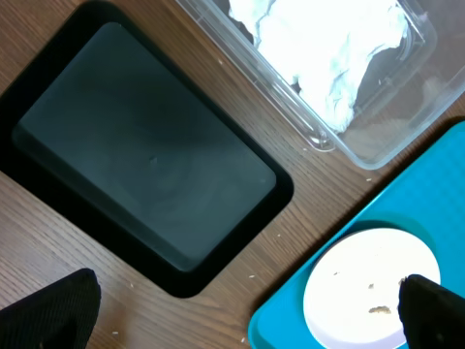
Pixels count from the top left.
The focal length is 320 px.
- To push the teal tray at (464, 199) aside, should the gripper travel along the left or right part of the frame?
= right
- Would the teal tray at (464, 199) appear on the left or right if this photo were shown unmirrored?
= right
